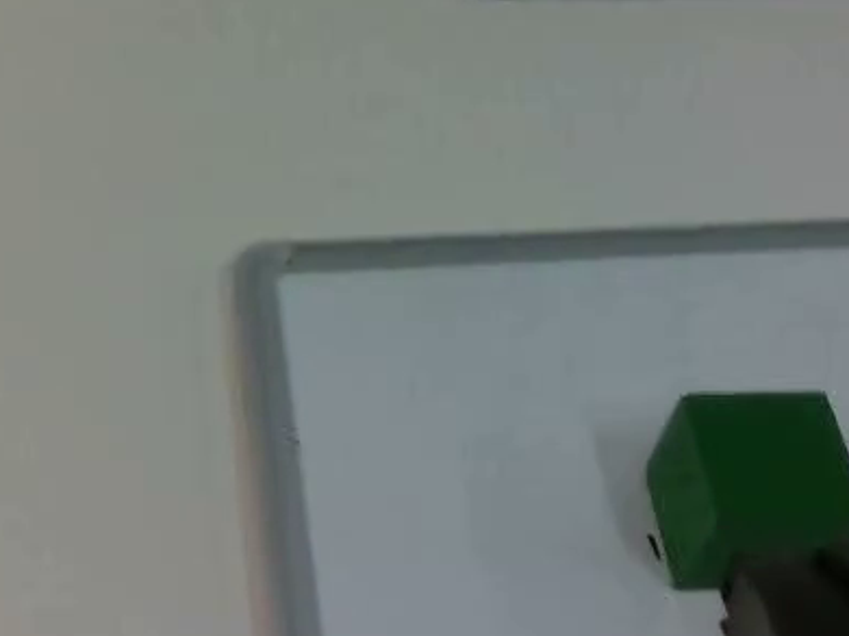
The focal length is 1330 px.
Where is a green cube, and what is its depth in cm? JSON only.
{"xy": [752, 478], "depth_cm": 41.9}
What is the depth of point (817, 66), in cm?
64.9
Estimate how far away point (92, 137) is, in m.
0.58
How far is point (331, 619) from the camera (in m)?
0.44
